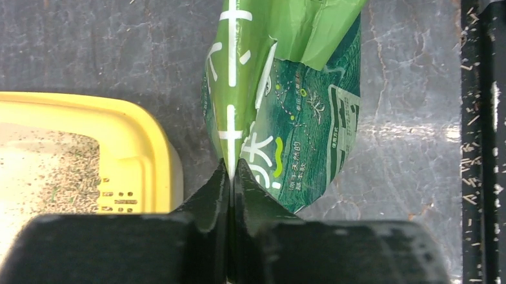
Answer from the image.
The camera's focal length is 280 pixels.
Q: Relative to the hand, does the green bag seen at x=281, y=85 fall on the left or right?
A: right
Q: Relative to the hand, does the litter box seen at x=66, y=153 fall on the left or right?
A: left
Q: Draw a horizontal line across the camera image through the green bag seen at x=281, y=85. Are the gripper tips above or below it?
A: below
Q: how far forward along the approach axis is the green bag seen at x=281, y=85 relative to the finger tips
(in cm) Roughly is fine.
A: 4 cm
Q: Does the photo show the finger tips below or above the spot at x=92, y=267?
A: above
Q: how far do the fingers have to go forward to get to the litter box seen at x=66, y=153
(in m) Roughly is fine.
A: 0.13 m
